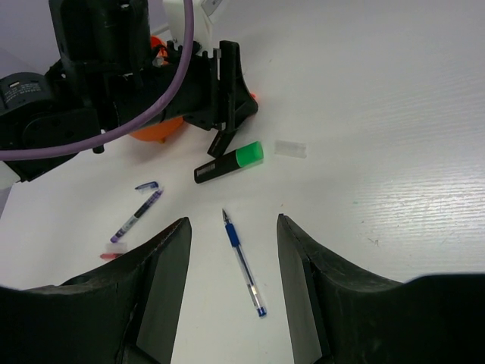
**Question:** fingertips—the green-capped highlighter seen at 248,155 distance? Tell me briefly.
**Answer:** Approximately 242 millimetres.

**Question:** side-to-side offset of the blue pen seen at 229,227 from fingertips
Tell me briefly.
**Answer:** 11 millimetres to the left, more or less.

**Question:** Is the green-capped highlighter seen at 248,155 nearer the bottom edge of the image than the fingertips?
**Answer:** No.

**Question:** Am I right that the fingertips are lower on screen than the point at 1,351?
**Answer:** No.

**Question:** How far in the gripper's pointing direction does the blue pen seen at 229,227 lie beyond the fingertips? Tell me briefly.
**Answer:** 114 millimetres or so.

